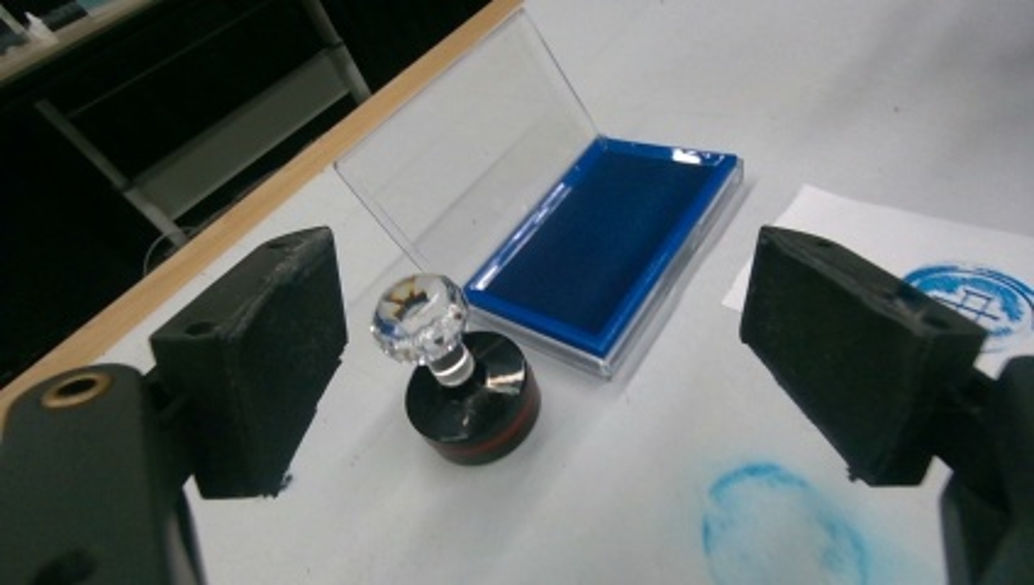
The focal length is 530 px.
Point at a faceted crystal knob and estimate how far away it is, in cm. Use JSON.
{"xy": [420, 310], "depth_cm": 17.5}
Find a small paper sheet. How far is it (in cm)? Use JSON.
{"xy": [959, 262], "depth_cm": 20.7}
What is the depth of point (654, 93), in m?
0.35
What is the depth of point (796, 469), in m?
0.18
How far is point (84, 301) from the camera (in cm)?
140.0
